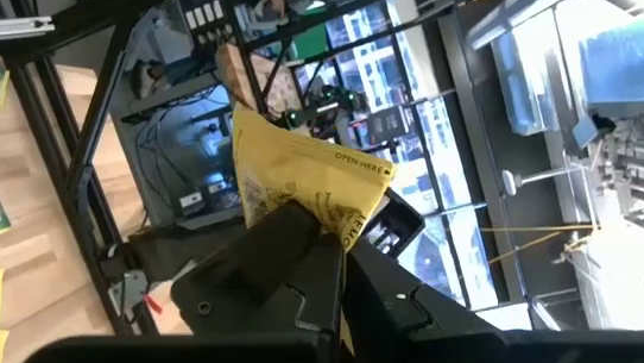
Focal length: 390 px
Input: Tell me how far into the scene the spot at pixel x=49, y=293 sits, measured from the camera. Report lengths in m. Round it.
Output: About 0.5 meters.
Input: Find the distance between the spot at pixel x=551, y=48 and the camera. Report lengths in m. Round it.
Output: That's 3.3 meters.
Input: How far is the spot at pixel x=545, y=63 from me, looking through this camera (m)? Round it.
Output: It's 3.3 meters away.
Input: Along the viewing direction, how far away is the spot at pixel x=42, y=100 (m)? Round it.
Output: 0.6 meters or so.
